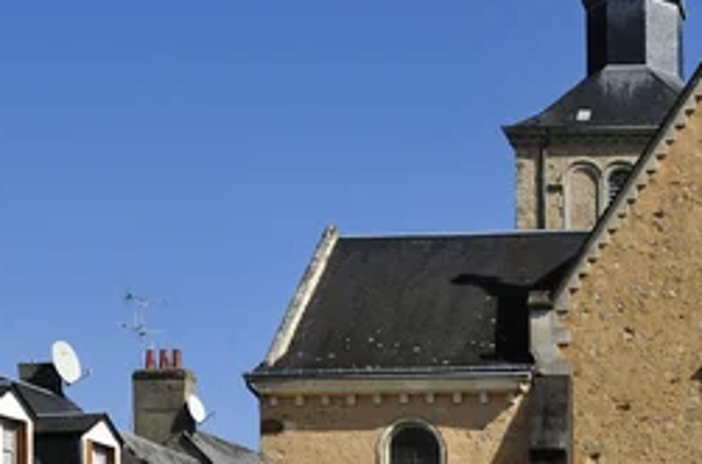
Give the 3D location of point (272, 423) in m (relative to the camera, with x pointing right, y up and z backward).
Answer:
(-1.18, -2.88, -37.38)

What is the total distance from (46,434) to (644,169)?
10226 millimetres

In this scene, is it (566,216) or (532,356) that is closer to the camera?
(532,356)

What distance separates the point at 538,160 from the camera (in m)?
54.2

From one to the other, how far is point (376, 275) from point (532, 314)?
399 cm

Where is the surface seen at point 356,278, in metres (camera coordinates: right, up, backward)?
(0.09, -0.74, -39.69)

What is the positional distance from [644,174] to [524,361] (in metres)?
3.31

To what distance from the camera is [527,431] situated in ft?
120

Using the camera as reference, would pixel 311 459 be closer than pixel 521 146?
Yes

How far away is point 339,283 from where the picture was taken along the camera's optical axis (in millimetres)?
39637

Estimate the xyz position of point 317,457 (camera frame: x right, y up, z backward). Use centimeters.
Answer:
(-50, -337, -3718)

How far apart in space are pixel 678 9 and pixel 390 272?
1832 centimetres

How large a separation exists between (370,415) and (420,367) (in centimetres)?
104

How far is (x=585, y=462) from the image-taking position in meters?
36.0

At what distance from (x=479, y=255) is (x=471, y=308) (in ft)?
5.95

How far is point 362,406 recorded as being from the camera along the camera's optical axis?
3714 cm

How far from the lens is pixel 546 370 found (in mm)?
36227

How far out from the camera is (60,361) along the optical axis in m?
43.6

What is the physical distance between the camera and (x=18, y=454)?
119ft

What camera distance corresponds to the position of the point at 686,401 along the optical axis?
35848 millimetres

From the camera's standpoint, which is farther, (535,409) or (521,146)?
(521,146)
